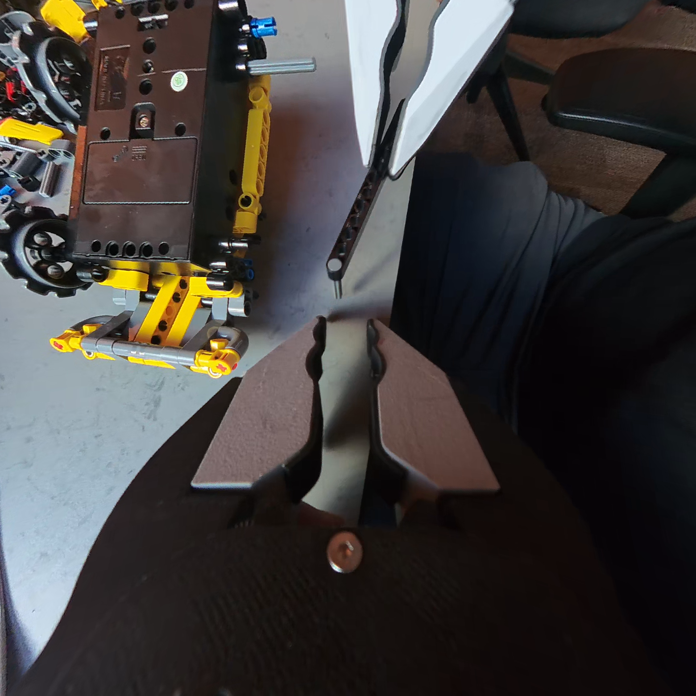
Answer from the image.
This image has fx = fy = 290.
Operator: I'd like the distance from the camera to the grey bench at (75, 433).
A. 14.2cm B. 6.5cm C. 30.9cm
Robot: A
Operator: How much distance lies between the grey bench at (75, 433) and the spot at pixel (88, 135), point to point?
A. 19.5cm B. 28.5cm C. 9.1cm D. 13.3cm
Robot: D
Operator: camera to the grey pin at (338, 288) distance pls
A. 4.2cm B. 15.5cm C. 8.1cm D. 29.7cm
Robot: B
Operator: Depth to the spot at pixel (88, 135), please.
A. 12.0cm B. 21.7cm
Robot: A
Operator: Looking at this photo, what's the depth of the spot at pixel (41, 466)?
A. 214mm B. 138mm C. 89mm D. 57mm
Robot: B
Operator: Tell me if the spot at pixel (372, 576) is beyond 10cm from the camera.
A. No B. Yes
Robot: A
